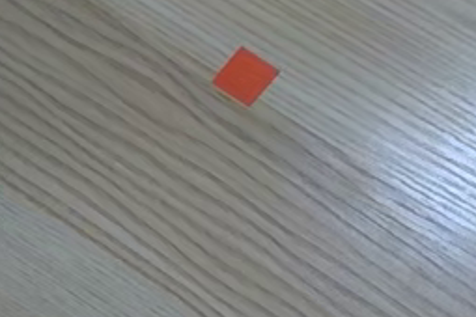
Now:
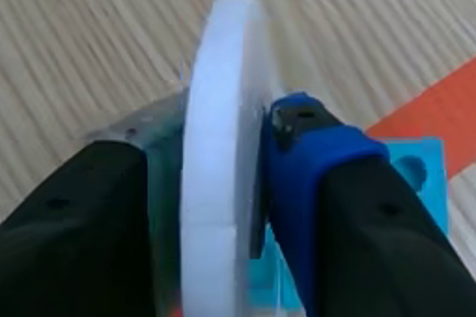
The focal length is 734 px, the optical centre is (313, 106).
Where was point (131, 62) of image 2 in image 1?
out of view
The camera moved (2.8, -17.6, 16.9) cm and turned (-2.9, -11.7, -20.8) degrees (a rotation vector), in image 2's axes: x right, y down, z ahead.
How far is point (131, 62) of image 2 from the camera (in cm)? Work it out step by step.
In image 1: out of view, so can't triangulate
Depth by eye ~ 17.5 cm
